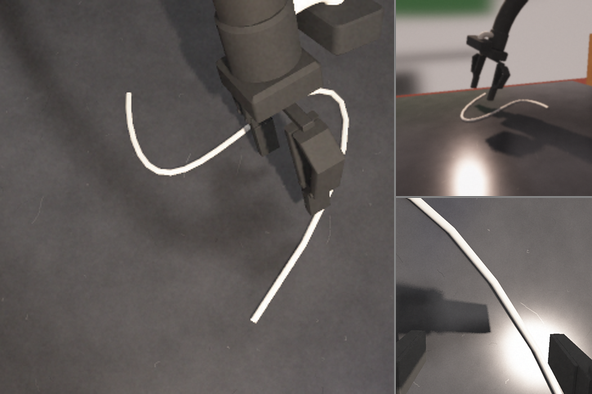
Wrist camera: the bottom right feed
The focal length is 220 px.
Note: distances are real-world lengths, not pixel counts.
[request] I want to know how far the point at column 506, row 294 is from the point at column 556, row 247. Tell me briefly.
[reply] About 6.4 centimetres apart.
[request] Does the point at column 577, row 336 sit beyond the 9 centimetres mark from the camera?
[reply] Yep
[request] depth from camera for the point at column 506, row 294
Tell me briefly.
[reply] Close to 18.2 centimetres.
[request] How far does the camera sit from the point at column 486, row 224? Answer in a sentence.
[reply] The depth is 17.7 centimetres.
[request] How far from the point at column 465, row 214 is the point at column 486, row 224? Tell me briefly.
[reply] Looks like 1.8 centimetres.
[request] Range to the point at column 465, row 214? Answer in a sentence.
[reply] That's 17.1 centimetres.
